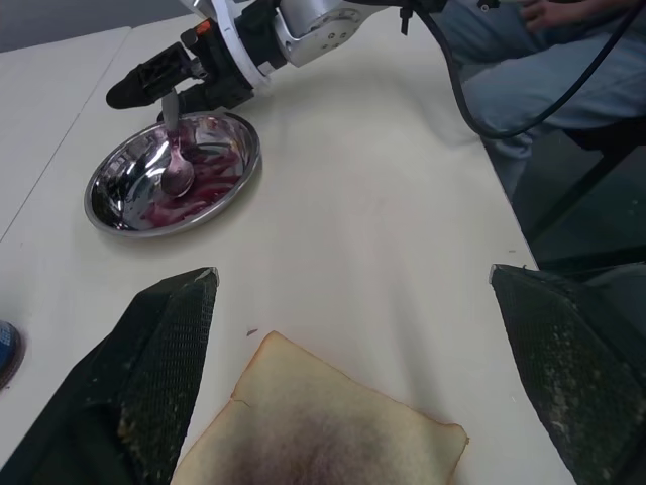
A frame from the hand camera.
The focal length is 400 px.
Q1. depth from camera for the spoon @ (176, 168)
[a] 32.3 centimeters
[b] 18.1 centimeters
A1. [a] 32.3 centimeters

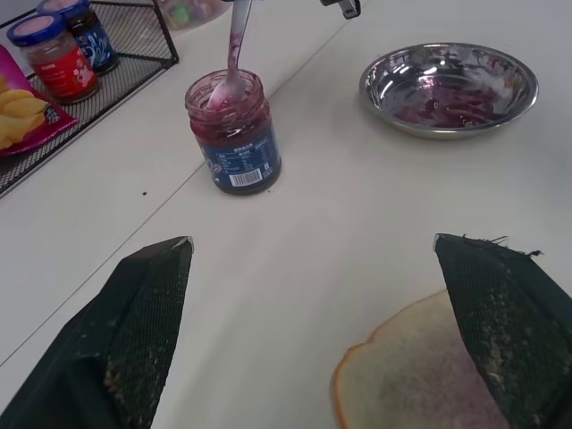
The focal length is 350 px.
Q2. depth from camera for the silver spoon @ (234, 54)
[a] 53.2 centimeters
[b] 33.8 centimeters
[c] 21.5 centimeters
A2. [c] 21.5 centimeters

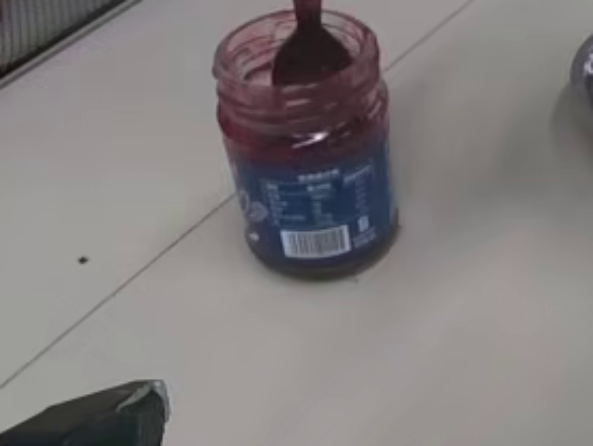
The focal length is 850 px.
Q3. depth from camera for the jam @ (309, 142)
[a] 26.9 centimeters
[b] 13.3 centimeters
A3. [a] 26.9 centimeters

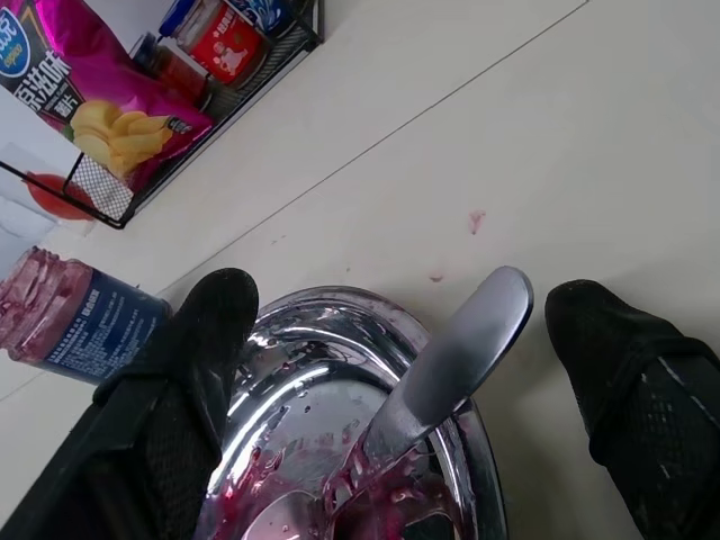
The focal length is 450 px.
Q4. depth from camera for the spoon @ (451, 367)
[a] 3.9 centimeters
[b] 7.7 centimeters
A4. [b] 7.7 centimeters

